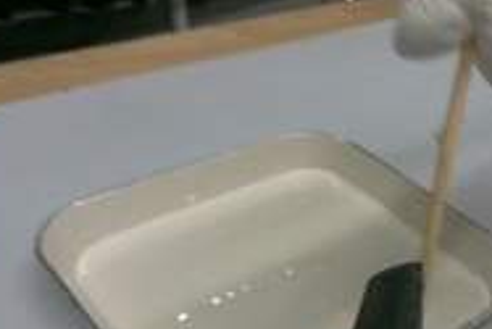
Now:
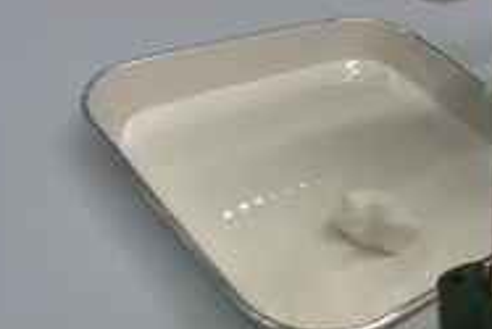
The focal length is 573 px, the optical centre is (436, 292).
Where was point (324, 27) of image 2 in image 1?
[268, 146]
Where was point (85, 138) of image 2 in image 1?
[39, 276]
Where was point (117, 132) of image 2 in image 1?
[70, 267]
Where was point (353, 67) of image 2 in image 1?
[299, 178]
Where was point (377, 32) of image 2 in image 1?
[319, 146]
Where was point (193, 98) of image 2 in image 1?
[145, 225]
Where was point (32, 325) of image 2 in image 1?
out of view
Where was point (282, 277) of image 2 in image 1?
out of view
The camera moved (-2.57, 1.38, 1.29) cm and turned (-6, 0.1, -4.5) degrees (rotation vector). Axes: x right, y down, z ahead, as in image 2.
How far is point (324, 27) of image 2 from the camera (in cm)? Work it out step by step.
Match in image 1: (268, 146)
Lens distortion: small
Without the rotation = (268, 146) rotated by (6, -0.1, 4.5) degrees = (276, 67)
Disparity in x = 276 - 324 = -48 px
Pixels from centre = 276 - 436 = -160 px
Depth = (focal length * move right - pixels from centre * move ahead) / disparity = (573 * (-2.57) - (-160) * 1.29) / (-48) = (-1472.61 - (-206.4)) / (-48) = -1266.21 / (-48) = 26.4 cm
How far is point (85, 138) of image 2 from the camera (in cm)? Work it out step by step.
Match in image 1: (39, 276)
Lens distortion: too large to triangulate
Depth by eye: about 21.2 cm
